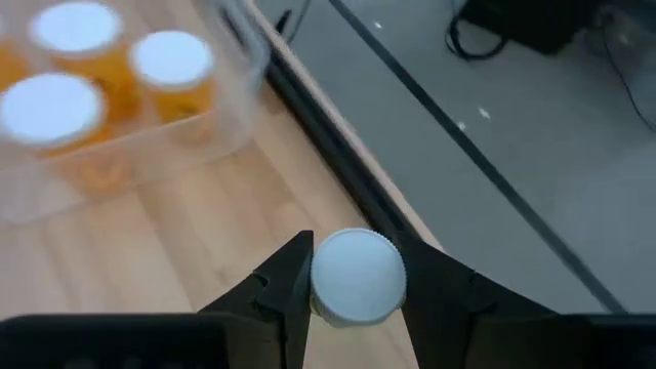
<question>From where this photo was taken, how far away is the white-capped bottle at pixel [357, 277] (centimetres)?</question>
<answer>8.7 cm.</answer>
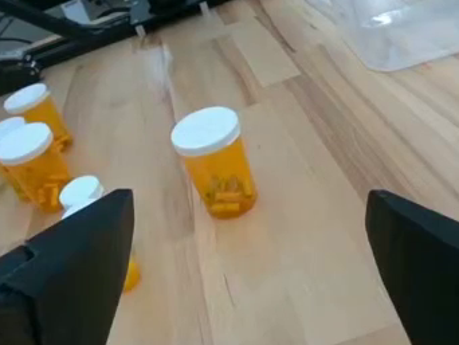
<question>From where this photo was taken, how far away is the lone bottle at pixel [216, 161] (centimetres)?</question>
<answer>27.4 cm.</answer>
